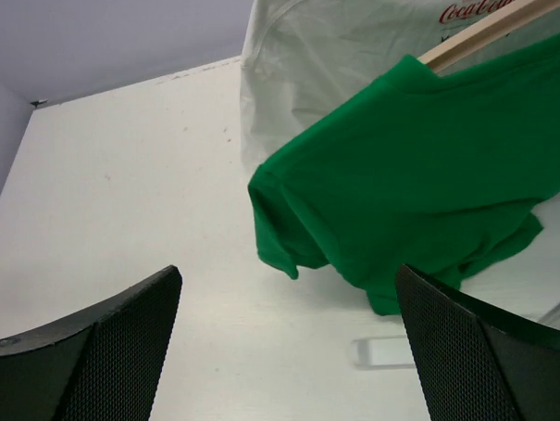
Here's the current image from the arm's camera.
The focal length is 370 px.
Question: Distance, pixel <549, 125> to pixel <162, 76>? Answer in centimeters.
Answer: Roughly 73.8 centimeters.

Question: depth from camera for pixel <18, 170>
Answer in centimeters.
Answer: Roughly 84.2 centimeters.

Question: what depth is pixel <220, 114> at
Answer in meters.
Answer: Roughly 0.689 meters.

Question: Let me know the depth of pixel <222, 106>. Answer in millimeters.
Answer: Roughly 697 millimeters.

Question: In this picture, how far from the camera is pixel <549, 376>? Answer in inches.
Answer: Roughly 2.3 inches.

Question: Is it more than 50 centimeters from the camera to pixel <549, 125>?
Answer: No.

